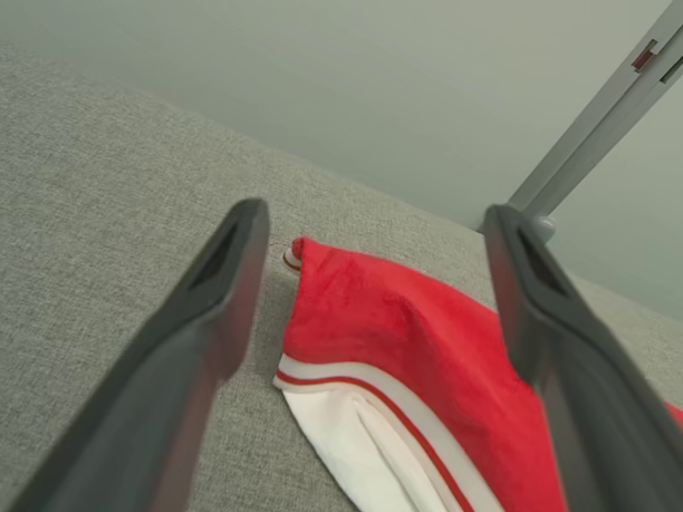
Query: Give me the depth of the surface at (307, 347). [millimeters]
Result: Approx. 220 mm
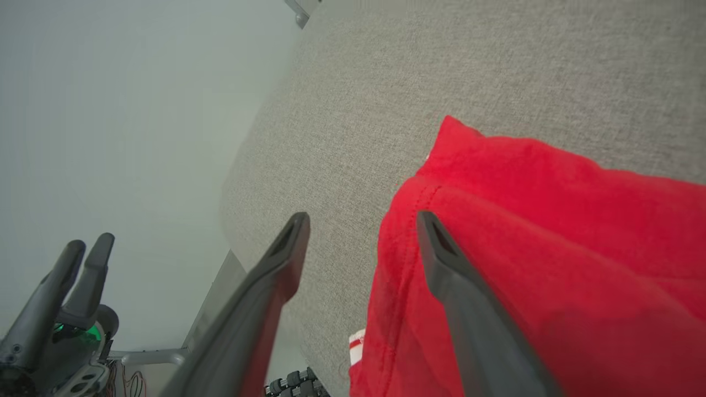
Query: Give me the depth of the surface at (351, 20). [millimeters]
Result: Approx. 258 mm
